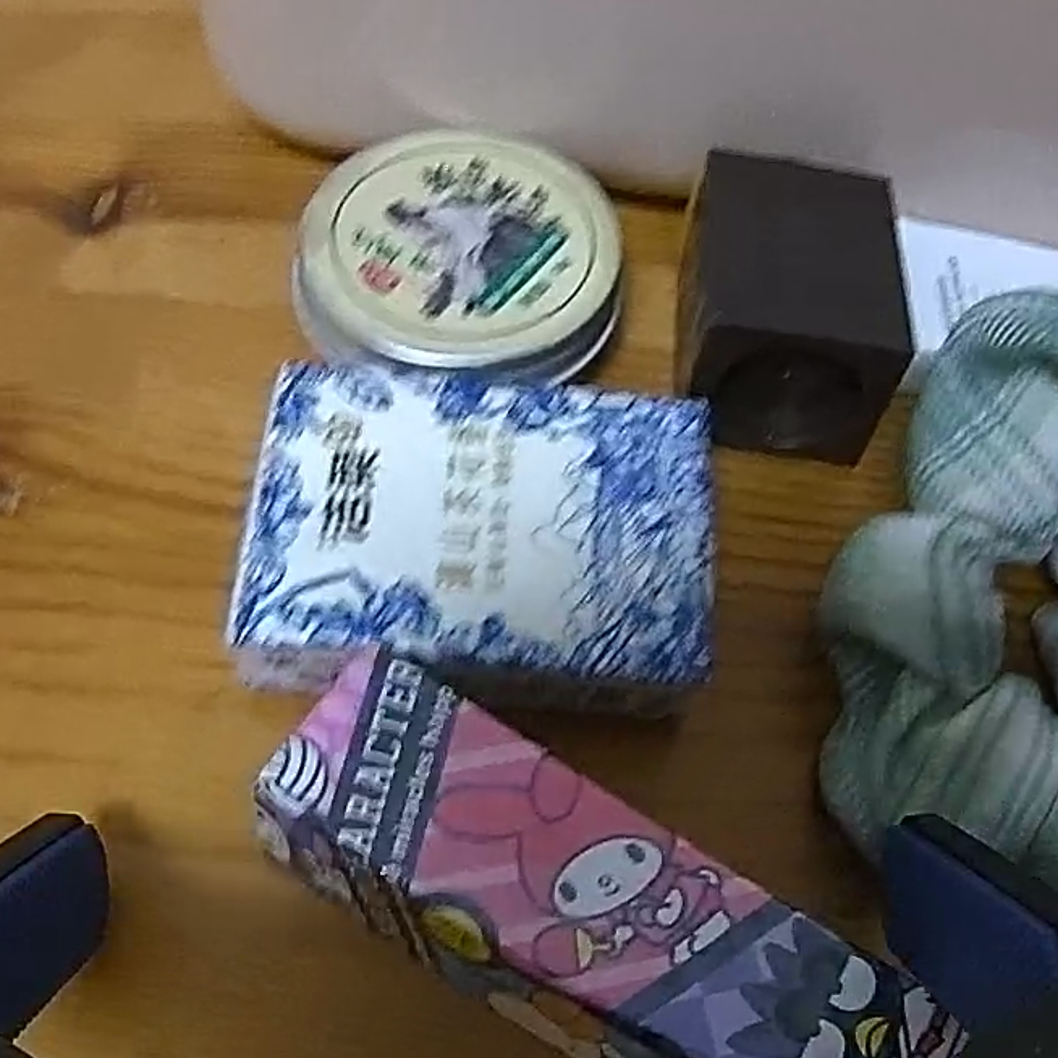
Taking the top-left corner as the origin, which would have the minimum y pixel coordinate, the green scrunchie or the dark brown block located at (798, 306)? -> the dark brown block
An arrow in the image starts at the dark brown block located at (798, 306) and ends at the green scrunchie. Ignoring vertical movement, which way does it point, left or right? -> right
If the image were rotated 180 degrees, which side would the green scrunchie be on, left or right? -> left
To look directly at the dark brown block located at (798, 306), should a person sharing the camera's viewpoint turn right or left? -> right
